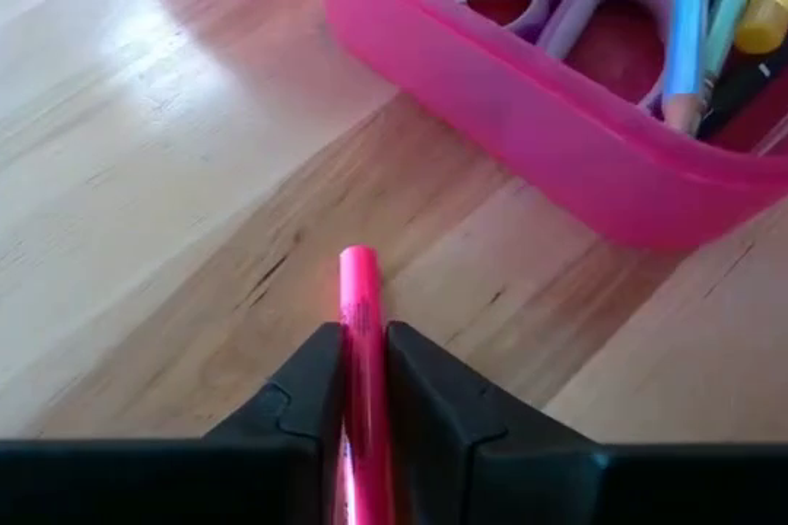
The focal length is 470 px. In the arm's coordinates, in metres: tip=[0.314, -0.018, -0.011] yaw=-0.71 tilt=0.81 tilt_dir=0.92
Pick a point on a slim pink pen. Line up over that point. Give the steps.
Slim pink pen: pixel (361, 363)
Spot straight below the gripper: (372, 348)
Gap right in the picture ~ -0.003 m
Gap up in the picture ~ -0.008 m
Picture right, in the arm's axes = (cos(yaw), sin(yaw)) = (cos(-0.71), sin(-0.71)) = (0.758, -0.652)
Picture up, in the arm's axes = (-sin(yaw), cos(yaw)) = (0.652, 0.758)
Move = gap right * picture right + gap up * picture up = -0.003 * (0.758, -0.652) + (-0.008) * (0.652, 0.758) = (-0.007, -0.004) m
Target = tip + move = (0.314, -0.018) + (-0.007, -0.004) = (0.307, -0.022) m
Distance to move = sqrt((-0.007)**2 + (-0.004)**2) = 0.008 m
Lined up already (within 0.02 m)? 0.008 < 0.02, so yes
